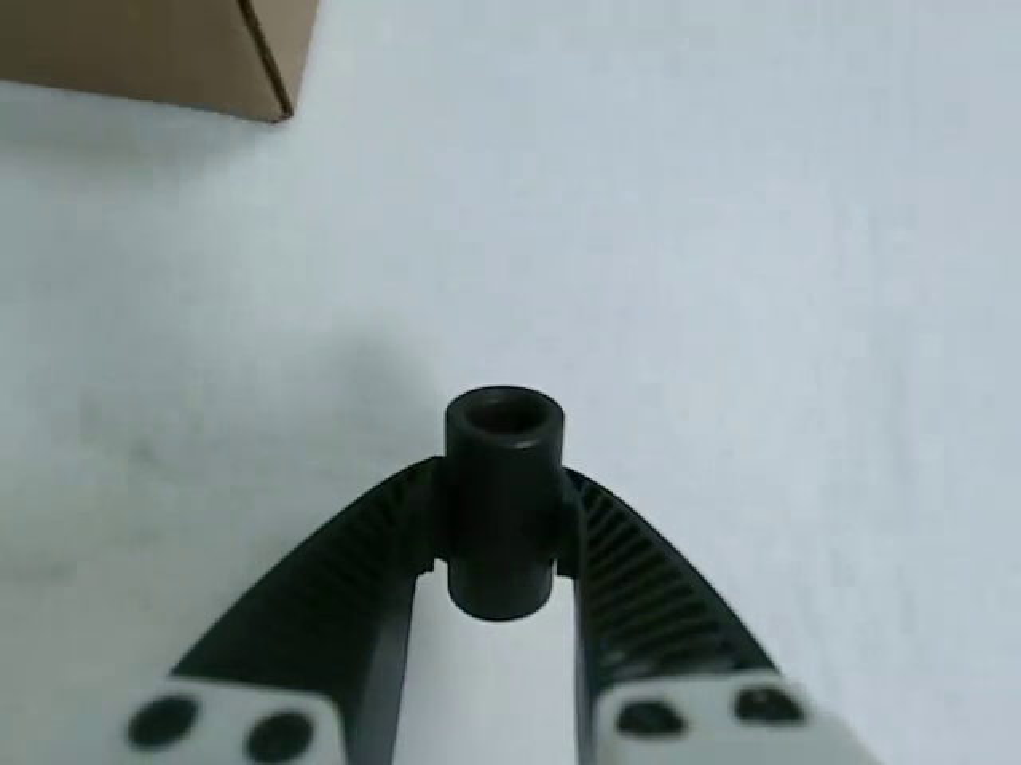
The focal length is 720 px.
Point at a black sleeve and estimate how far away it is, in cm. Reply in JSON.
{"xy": [503, 501], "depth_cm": 11.9}
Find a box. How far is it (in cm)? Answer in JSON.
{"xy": [161, 48], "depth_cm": 16.9}
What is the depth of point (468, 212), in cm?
18.7
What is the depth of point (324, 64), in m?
0.195
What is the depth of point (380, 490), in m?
0.122
